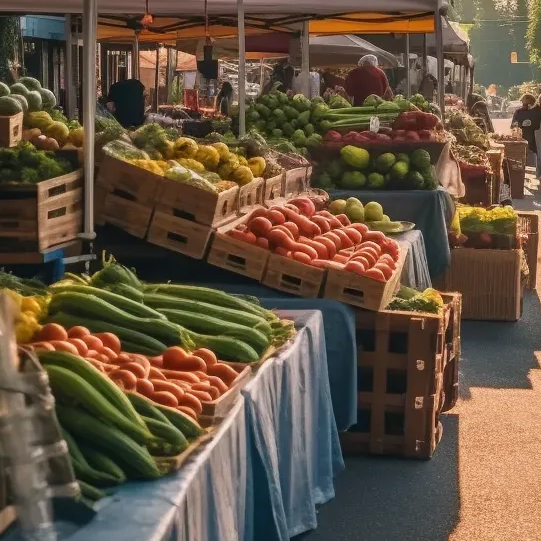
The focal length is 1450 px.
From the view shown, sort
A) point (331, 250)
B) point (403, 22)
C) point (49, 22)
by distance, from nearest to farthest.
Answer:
point (331, 250)
point (403, 22)
point (49, 22)

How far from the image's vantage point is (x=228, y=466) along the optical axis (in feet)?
14.4

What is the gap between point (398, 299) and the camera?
25.5ft

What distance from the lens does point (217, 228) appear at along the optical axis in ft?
25.4

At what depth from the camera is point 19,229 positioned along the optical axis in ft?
24.3

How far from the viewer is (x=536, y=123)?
103 feet

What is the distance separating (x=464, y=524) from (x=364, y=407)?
4.22 ft

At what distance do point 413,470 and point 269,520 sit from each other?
91.1 inches

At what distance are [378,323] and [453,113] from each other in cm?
1333

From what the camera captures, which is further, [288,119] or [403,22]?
[403,22]

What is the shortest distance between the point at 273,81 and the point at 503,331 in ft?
63.5

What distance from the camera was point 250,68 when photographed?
52.8 meters

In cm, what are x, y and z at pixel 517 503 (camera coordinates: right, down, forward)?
(111, 105, 651)

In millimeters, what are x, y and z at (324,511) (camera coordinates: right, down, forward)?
(241, 1066, 6479)

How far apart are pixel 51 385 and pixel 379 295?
11.4 ft

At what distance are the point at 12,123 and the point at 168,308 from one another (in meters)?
2.34

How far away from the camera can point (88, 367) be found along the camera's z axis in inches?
162

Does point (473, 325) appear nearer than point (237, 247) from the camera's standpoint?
No

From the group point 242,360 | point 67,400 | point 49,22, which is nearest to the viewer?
point 67,400

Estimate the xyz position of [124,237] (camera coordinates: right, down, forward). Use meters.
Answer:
(-0.81, -0.19, 8.15)

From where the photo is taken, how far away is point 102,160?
806 cm

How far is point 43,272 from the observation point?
7.89 meters

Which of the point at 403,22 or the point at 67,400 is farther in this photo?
the point at 403,22
